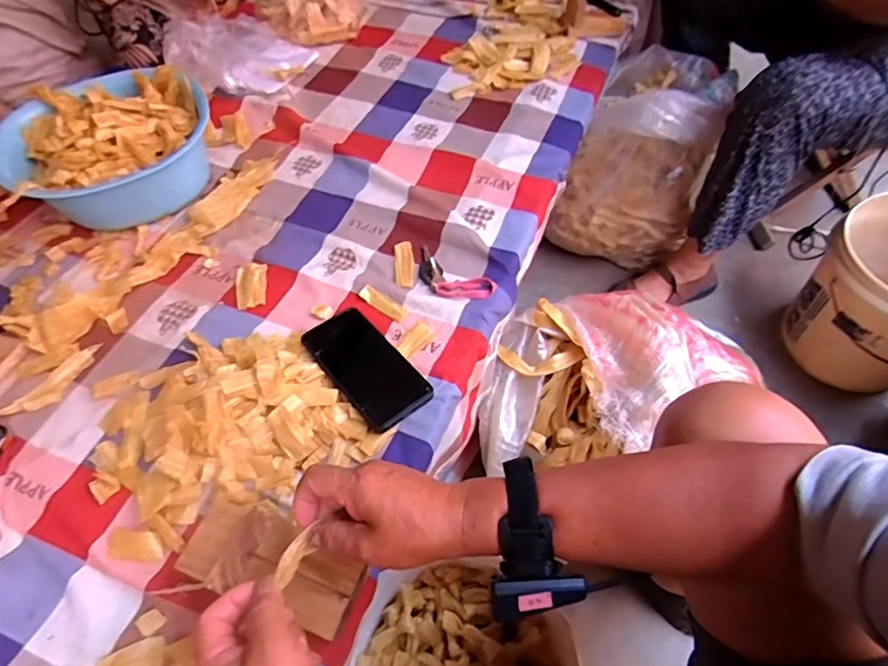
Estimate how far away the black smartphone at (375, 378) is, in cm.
59.7
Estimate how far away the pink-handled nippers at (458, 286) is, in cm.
66.9
